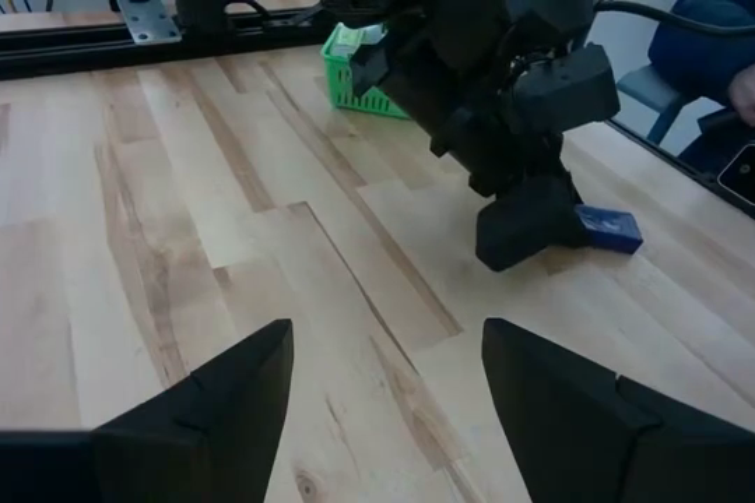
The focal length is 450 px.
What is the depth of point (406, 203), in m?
0.373
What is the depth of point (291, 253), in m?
0.323
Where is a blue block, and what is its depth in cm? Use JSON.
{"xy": [613, 228], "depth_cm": 34.7}
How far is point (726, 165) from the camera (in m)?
0.408
